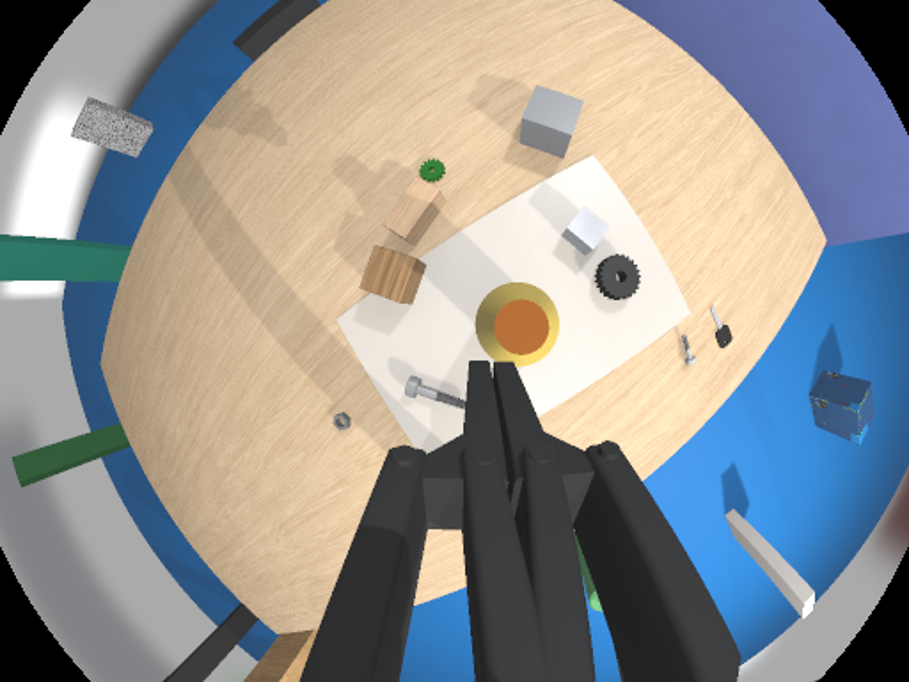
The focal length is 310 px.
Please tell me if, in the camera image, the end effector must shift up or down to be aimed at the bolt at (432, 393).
down
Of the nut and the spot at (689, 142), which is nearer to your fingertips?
nut
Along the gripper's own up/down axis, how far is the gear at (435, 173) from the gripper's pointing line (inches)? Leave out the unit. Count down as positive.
-4.2
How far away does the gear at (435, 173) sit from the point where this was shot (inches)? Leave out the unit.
12.2
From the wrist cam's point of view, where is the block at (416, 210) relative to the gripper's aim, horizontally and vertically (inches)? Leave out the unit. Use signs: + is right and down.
-2.1, -2.5
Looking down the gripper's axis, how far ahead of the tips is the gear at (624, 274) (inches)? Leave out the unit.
7.7
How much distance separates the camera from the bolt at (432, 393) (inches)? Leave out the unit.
12.5
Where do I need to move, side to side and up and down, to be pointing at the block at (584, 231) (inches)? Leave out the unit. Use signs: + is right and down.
4.3, -1.9
